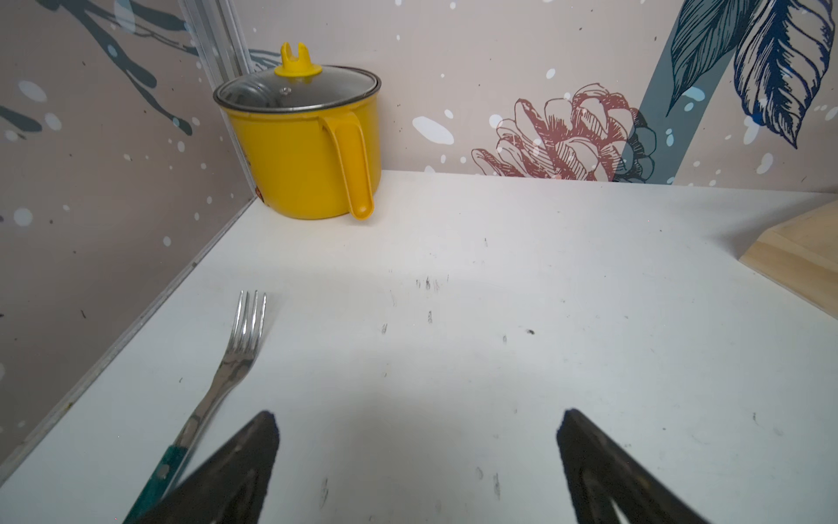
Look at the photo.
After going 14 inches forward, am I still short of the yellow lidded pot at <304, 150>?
Nope.
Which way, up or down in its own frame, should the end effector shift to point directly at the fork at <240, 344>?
down
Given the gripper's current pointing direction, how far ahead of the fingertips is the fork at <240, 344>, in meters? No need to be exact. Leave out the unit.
0.11
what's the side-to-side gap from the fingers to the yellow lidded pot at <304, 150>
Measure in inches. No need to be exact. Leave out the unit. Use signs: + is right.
-4
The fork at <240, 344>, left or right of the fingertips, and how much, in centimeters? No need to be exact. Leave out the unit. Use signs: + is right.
-14
